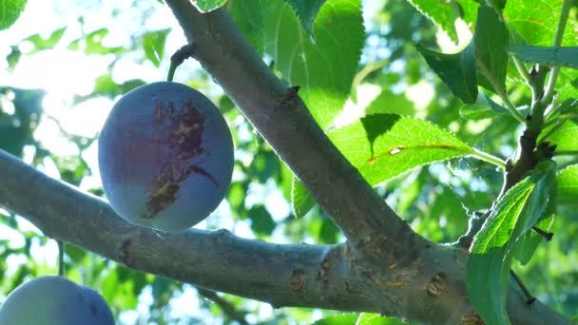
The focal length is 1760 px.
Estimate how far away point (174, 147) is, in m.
0.532
